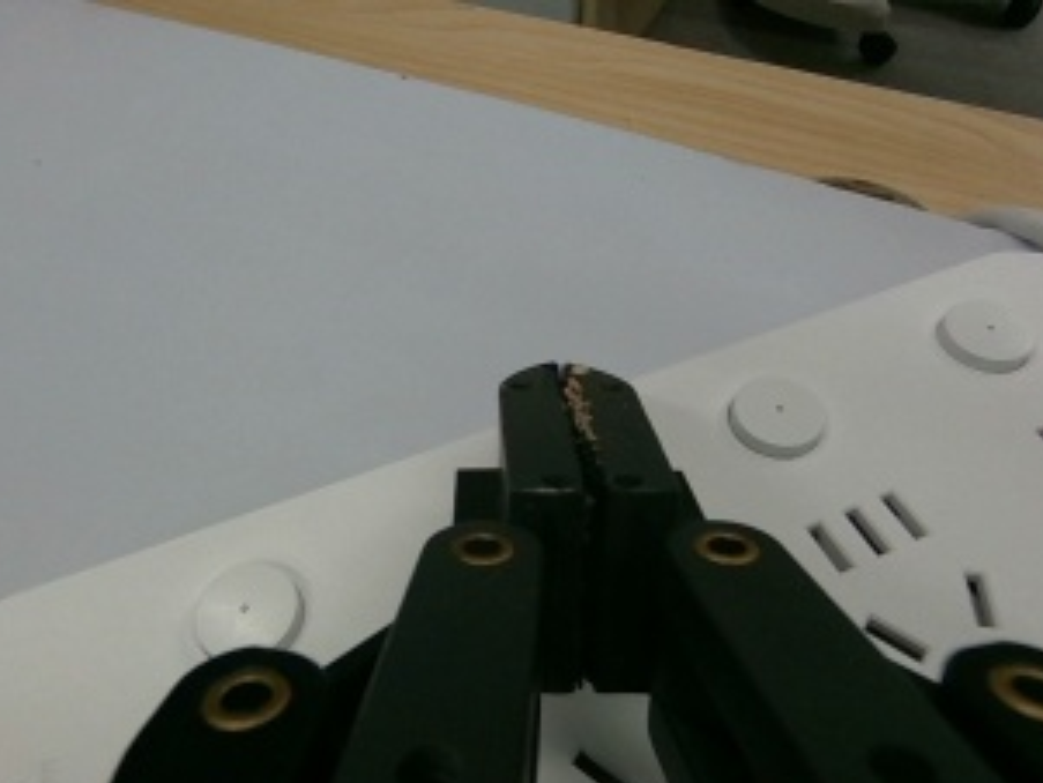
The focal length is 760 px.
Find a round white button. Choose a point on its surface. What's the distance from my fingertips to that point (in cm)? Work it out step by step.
Where the fingertips would meet: pixel (557, 458), depth ≈ 11.2 cm
Round white button: pixel (777, 410), depth ≈ 11.7 cm
Forward = object depth - fingertip depth = 11.7 - 11.2 = 0.5 cm
Right of the fingertips ≈ 3.5 cm
Down from the fingertips ≈ -0.7 cm
Distance = sqrt(forward^2 + right^2 + down^2) = sqrt(0.5^2 + 3.5^2 + (-0.7)^2) = 3.6 cm
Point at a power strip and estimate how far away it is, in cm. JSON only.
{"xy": [965, 434], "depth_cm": 11.5}
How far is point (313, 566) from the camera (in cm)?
10.6
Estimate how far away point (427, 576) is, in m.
0.066
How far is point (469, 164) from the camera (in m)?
0.219
